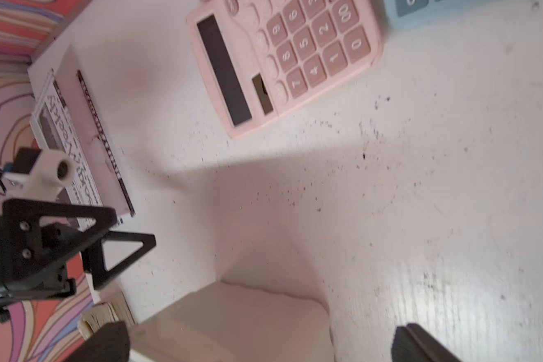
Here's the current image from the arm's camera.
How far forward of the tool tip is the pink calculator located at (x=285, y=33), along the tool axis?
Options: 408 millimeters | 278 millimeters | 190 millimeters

190 millimeters

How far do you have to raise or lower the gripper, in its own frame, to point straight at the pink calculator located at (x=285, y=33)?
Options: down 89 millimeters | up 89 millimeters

up 89 millimeters

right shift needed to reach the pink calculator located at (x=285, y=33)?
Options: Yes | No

Yes

